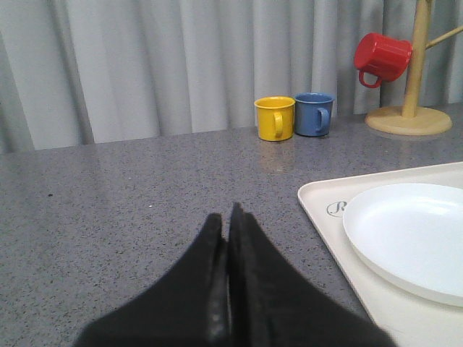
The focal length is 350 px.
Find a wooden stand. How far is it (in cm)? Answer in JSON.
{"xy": [407, 119], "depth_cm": 69.3}
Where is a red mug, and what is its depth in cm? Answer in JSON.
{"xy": [383, 56], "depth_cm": 61.3}
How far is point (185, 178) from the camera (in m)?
0.555
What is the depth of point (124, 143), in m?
0.722
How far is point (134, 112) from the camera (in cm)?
71.3
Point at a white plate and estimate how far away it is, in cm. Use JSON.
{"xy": [404, 227], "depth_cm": 39.6}
